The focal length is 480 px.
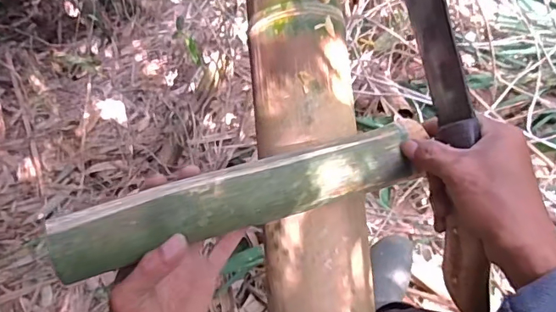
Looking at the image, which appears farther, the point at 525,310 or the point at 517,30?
the point at 517,30

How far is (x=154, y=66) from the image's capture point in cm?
260.2

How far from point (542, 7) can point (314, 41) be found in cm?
155.6

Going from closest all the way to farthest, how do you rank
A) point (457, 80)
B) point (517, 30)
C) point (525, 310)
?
1. point (525, 310)
2. point (457, 80)
3. point (517, 30)

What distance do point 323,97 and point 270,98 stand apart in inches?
1.92

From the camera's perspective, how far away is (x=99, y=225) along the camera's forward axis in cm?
32.8

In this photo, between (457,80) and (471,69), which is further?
(471,69)

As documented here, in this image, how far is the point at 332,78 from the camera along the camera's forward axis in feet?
1.453

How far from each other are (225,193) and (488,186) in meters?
0.183

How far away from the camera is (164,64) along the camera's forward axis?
2.589 m

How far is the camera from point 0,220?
1.686 meters

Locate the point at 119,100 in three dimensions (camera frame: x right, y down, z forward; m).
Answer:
(-0.803, -0.282, 2.416)

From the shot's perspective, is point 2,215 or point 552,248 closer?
point 552,248

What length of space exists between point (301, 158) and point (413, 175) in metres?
0.096

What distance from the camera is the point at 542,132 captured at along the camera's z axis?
1.505 meters

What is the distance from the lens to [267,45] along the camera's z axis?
445mm

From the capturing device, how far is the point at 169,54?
9.008 feet

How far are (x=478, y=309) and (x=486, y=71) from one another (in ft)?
4.388

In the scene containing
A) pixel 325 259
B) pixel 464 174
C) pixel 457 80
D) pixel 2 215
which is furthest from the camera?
pixel 2 215

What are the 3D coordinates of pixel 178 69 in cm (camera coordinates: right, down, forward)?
(-52.8, -46.1, 252.2)

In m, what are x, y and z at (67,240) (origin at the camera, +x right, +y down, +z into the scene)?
(-0.141, 0.057, 0.319)

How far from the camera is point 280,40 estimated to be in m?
0.438

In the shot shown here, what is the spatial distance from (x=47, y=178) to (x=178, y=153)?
1.938 ft
